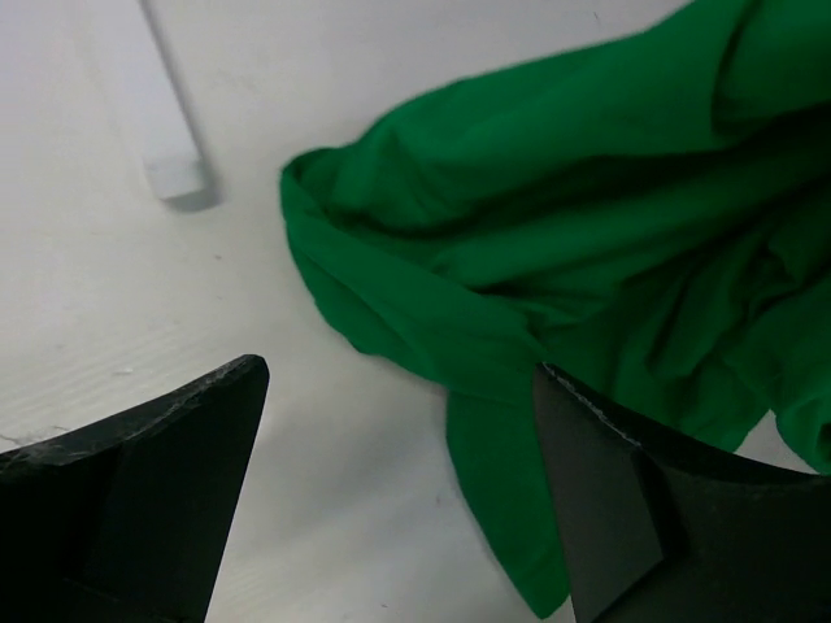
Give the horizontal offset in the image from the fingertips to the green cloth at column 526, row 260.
Best guess: 5.9 cm right.
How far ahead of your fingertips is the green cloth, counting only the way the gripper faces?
Looks like 9.6 cm.
